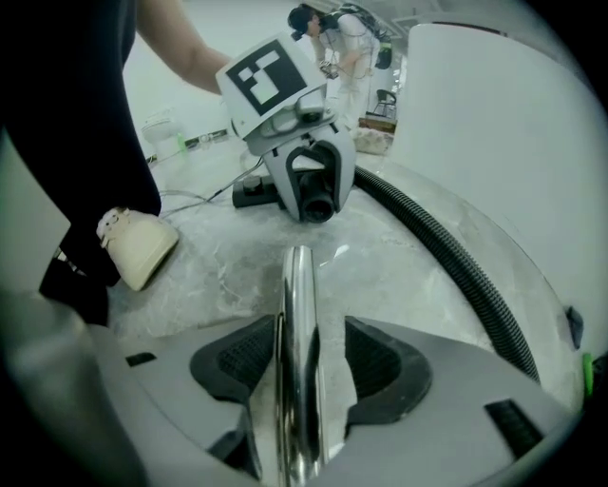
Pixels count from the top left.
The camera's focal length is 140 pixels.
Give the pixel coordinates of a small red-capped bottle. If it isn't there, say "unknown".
unknown
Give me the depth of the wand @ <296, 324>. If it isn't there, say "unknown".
about 10 centimetres
